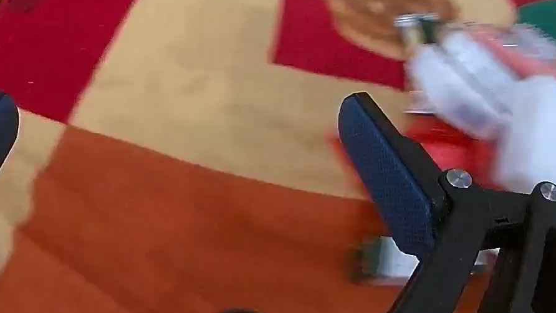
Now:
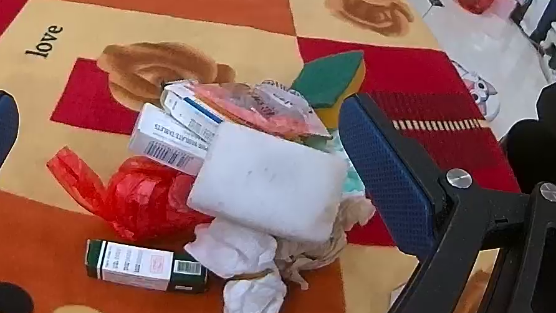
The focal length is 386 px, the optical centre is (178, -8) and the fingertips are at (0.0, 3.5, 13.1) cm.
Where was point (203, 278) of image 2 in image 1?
[484, 268]
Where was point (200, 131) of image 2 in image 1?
[491, 83]
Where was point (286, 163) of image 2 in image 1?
out of view
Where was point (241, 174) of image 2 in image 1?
out of view
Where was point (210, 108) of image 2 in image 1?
[491, 53]
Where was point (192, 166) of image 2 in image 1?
[489, 129]
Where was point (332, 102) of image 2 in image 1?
out of view
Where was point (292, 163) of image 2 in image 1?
out of view
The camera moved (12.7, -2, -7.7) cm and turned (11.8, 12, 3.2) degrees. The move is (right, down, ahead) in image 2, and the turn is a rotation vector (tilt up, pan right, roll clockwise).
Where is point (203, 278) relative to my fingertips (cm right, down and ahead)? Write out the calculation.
In image 1: (484, 268)
Lens distortion: too large to triangulate
Depth ≈ 18.8 cm
Right of the camera ≈ 1.5 cm
Down from the camera ≈ 17.5 cm
Offset = (right, down, depth) - fingertips = (1.5, 17.5, 18.8) - (0.0, 3.5, 13.1) = (1.5, 14.0, 5.7) cm
Is that point where the fingertips would close? no
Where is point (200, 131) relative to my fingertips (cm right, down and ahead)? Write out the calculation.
In image 1: (491, 83)
Lens distortion: too large to triangulate
Depth ≈ 26.0 cm
Right of the camera ≈ 1.5 cm
Down from the camera ≈ 9.9 cm
Offset = (right, down, depth) - fingertips = (1.5, 9.9, 26.0) - (0.0, 3.5, 13.1) = (1.5, 6.4, 12.9) cm
Is that point where the fingertips would close? no
